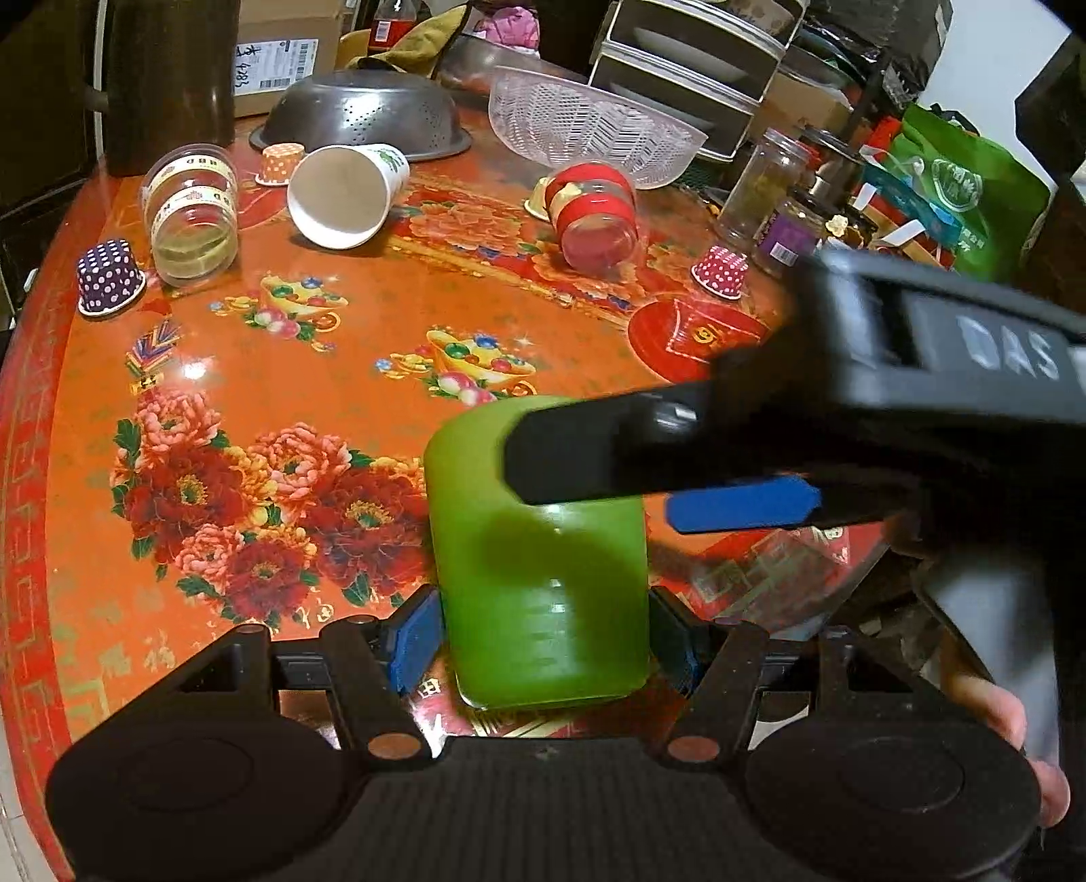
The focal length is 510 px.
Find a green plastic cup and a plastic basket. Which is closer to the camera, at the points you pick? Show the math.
Green plastic cup: pixel (535, 563), depth ≈ 12.8 cm
Plastic basket: pixel (590, 125), depth ≈ 36.7 cm
Comparison: 12.8 < 36.7
Closer to the camera: green plastic cup
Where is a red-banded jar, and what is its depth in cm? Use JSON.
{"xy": [598, 214], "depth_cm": 29.9}
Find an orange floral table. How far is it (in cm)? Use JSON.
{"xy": [353, 379], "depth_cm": 22.7}
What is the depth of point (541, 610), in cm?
12.6
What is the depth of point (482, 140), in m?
0.494
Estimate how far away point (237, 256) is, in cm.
25.9
